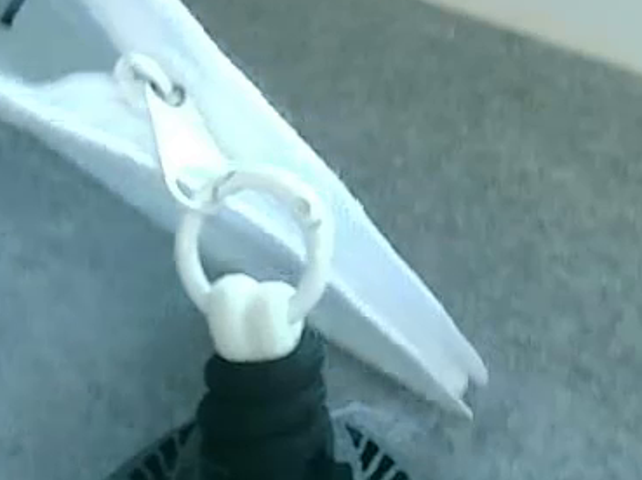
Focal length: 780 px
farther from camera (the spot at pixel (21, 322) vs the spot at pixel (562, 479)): spot at pixel (21, 322)
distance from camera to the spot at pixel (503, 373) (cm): 29.0
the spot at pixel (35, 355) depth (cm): 29.1
